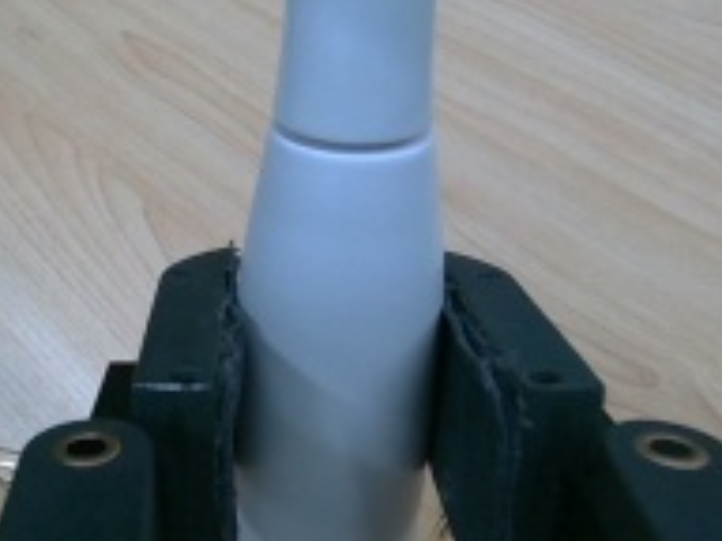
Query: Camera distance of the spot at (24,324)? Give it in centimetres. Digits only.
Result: 23.7
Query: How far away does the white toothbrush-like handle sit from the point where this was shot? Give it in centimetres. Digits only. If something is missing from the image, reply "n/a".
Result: 8.1
